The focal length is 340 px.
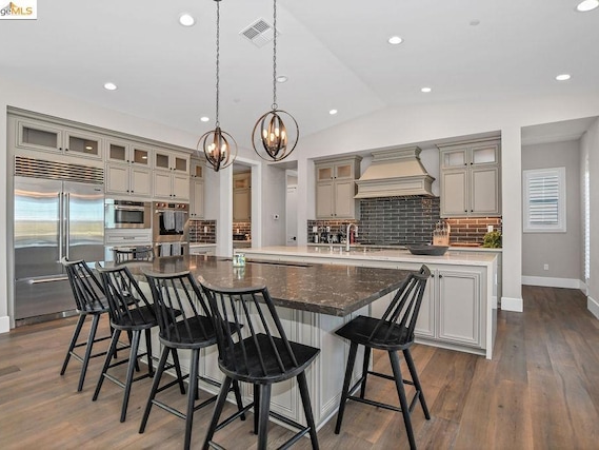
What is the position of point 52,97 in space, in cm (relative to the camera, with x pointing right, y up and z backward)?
(-304, 156, -411)

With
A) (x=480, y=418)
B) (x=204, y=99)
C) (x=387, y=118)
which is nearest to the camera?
(x=480, y=418)

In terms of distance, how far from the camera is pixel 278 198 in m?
7.83

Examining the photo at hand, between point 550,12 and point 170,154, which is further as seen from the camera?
point 170,154

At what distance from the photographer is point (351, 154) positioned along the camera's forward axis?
6590mm

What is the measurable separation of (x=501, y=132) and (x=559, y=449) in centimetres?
442

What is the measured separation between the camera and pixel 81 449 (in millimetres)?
1819

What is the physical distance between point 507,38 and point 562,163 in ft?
14.3

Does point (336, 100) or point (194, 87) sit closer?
point (194, 87)

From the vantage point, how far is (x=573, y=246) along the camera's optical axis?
6668mm

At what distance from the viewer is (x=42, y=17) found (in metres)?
2.99

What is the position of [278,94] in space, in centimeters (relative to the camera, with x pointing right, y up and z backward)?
(-32, 192, -505)

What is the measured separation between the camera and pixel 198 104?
198 inches

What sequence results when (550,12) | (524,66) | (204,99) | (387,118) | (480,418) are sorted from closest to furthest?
1. (480,418)
2. (550,12)
3. (524,66)
4. (204,99)
5. (387,118)

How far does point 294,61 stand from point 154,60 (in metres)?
1.64

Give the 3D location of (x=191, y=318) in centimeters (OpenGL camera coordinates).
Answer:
(-71, -61, -223)

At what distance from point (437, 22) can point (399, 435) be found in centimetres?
348

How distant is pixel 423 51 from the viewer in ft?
12.7

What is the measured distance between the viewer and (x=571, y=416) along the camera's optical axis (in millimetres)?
2236

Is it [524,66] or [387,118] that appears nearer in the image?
[524,66]

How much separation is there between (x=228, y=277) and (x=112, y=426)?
1.11m

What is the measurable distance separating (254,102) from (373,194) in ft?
8.60

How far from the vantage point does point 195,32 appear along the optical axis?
3.48m
